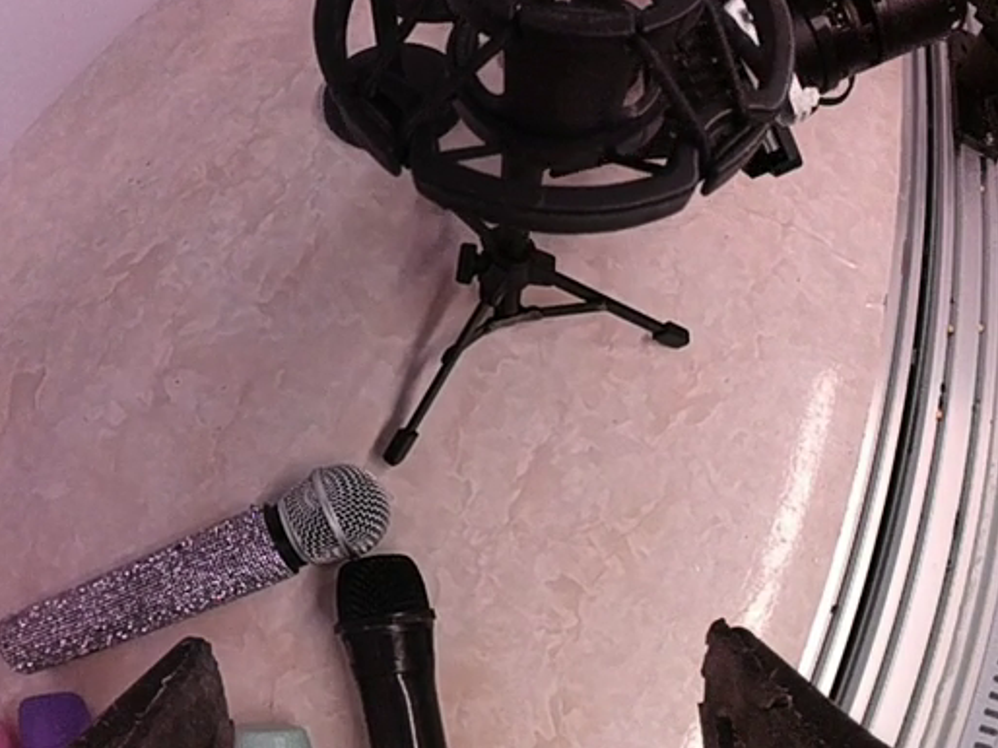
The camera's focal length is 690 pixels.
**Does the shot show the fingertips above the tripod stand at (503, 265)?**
No

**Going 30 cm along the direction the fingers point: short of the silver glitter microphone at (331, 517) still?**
No

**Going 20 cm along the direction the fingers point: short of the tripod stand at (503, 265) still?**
Yes

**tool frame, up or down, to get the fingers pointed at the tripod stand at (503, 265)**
Down

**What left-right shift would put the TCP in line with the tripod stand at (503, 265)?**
Right: 2.5 cm

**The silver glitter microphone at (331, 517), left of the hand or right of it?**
Left

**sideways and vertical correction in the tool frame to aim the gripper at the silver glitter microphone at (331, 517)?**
Left: 6.0 cm, down: 13.2 cm

